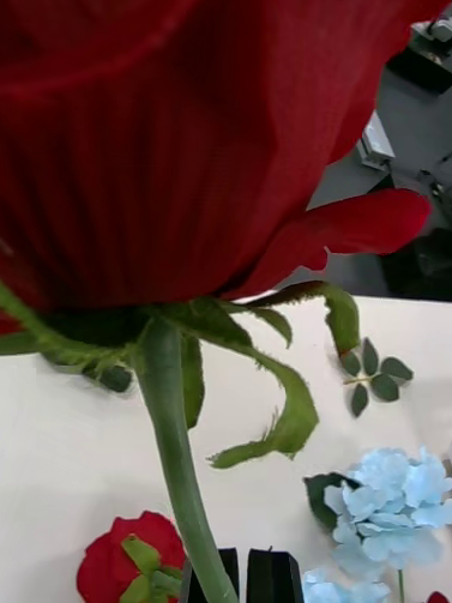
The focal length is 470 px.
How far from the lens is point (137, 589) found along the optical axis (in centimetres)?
33.3

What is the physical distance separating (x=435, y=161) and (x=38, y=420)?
3.131 metres

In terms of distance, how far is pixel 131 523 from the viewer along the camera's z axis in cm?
37.3

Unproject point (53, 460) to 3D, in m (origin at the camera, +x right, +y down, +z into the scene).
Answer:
(-0.139, 0.129, 0.376)

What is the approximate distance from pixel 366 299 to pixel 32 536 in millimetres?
531

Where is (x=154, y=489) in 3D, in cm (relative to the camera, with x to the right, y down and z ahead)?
(-6.3, 16.6, 40.7)

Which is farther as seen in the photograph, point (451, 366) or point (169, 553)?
point (451, 366)

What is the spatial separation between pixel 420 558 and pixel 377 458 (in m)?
0.110

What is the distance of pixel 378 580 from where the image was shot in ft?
1.583

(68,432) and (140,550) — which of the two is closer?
(140,550)

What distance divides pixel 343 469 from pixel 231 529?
0.545ft

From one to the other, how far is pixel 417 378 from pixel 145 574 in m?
0.491

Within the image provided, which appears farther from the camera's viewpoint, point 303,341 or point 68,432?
point 303,341

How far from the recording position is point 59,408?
0.398 metres

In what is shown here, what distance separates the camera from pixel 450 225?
227.2 cm

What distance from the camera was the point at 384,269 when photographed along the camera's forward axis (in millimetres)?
2135

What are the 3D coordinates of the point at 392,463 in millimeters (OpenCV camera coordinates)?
(171, 166, 465)

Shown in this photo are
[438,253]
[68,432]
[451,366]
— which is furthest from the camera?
[438,253]

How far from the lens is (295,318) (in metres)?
0.598

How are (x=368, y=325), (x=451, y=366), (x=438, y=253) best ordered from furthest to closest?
1. (x=438, y=253)
2. (x=451, y=366)
3. (x=368, y=325)

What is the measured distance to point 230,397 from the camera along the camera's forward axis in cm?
49.3

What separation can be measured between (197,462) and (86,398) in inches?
4.69

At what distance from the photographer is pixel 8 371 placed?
0.392 m
